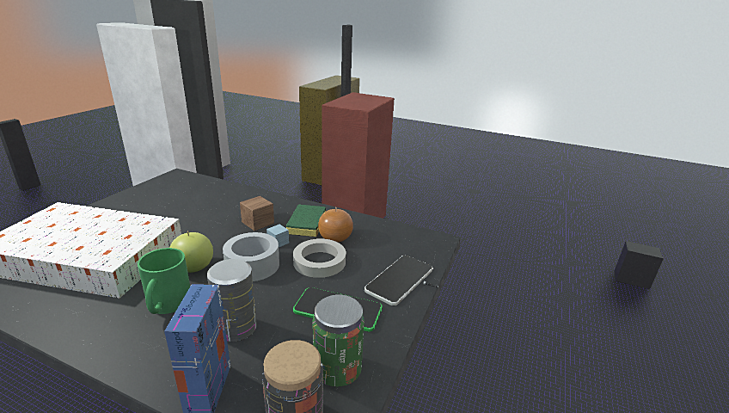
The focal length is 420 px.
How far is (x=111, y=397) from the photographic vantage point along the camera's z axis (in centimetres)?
59.8

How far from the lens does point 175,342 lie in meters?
0.489

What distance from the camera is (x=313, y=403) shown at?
1.664 feet

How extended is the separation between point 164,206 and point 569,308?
1.891 m

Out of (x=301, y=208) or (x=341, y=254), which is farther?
(x=301, y=208)

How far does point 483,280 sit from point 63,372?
194.5 centimetres

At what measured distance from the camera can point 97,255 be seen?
0.769 meters

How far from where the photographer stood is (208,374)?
0.530 m

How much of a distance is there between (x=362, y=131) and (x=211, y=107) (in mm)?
757

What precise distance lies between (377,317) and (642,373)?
61.74 inches

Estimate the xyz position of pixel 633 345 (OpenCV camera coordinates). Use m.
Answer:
(1.198, 0.619, 1.851)

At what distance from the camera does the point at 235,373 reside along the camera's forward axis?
0.618 metres

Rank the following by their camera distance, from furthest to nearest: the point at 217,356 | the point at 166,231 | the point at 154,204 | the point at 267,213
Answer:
1. the point at 154,204
2. the point at 267,213
3. the point at 166,231
4. the point at 217,356

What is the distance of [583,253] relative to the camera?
8.281 ft

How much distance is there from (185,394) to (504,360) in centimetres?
151.4

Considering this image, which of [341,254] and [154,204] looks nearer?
[341,254]

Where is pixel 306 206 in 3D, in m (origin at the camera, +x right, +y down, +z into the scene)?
(-0.148, 0.001, 1.057)

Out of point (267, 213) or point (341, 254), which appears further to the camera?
point (267, 213)

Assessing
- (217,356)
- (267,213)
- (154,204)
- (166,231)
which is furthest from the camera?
(154,204)

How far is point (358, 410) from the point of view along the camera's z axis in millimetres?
571

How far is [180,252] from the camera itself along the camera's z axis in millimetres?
743

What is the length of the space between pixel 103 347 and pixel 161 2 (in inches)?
65.31

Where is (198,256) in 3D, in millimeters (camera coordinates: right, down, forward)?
(-320, 97, 799)
